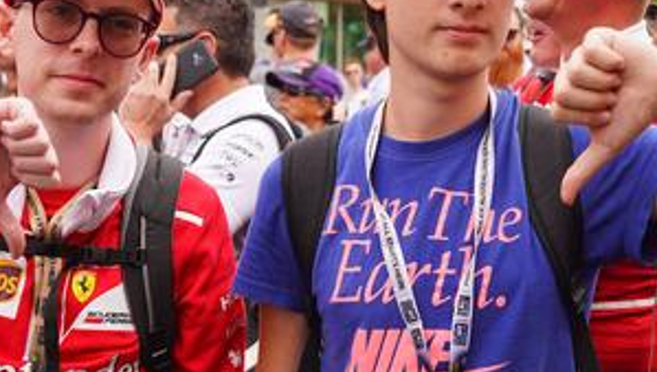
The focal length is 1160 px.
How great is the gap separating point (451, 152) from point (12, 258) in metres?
0.82

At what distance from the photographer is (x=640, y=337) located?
2.79 metres

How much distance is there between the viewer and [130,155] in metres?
2.26

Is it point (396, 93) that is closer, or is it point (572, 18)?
point (396, 93)

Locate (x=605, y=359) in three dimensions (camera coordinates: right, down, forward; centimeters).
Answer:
(66, 41, 279)

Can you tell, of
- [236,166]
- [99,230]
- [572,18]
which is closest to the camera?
[99,230]

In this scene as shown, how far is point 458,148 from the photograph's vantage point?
2.05m

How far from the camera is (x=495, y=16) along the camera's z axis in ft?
6.63

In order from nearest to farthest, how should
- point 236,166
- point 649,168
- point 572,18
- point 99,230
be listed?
point 649,168
point 99,230
point 572,18
point 236,166

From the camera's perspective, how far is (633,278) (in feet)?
9.08

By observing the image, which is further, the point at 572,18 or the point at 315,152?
the point at 572,18

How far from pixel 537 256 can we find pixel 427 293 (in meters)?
0.20

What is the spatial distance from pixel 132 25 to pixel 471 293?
0.82m

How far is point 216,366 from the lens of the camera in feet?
7.53

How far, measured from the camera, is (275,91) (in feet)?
20.7

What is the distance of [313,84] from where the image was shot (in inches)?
236

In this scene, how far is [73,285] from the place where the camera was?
83.4 inches

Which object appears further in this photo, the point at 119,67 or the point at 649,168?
the point at 119,67

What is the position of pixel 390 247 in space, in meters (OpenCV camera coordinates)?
(0.11, 0.11, 2.02)

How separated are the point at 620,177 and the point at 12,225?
0.98 meters

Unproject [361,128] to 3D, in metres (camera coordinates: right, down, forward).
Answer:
(0.06, -0.11, 2.21)

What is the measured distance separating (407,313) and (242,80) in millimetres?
2321

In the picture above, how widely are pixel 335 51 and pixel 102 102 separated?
30970 millimetres
